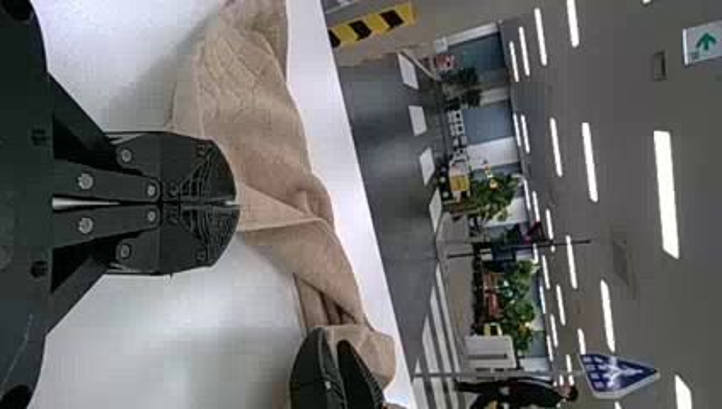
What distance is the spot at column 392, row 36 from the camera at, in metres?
approx. 2.28 m

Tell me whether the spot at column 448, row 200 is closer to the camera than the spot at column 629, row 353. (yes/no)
no

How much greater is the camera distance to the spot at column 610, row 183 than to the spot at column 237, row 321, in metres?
approx. 4.75 m

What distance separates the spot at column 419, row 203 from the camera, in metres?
approx. 5.87 m

